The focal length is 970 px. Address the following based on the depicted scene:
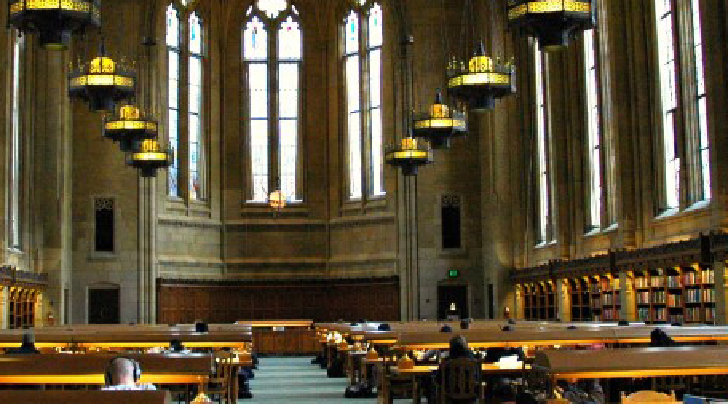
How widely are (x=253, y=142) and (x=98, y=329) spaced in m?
17.2

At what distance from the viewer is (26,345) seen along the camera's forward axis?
31.4 feet

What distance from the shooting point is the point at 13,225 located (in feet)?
79.4

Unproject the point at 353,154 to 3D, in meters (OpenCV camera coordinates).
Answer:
(-0.36, -1.55, 31.69)

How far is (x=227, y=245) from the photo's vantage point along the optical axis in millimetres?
31090

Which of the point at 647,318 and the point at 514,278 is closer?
the point at 647,318

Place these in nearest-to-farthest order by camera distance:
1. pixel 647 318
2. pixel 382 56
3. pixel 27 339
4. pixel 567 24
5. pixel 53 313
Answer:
1. pixel 27 339
2. pixel 567 24
3. pixel 647 318
4. pixel 53 313
5. pixel 382 56

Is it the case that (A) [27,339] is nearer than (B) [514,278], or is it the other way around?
(A) [27,339]

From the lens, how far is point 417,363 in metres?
12.9

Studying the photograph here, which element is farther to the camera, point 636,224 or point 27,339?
point 636,224

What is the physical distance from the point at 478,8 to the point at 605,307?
11.9m

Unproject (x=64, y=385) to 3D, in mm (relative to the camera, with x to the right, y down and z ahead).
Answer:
(-2912, 1784, 9126)

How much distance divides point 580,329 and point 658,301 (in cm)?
557

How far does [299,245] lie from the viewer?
31448 mm

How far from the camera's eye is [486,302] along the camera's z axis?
93.8 ft

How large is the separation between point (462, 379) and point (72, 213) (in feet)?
66.0

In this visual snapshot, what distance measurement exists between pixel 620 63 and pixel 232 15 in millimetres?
15798

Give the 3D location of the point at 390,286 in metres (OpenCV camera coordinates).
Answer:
(0.79, 2.60, 29.60)

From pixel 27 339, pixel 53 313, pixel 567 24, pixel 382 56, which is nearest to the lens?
pixel 27 339

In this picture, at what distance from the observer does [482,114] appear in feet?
95.1

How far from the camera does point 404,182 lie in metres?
29.5

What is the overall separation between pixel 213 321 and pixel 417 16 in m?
11.4

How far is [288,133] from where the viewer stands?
32128mm
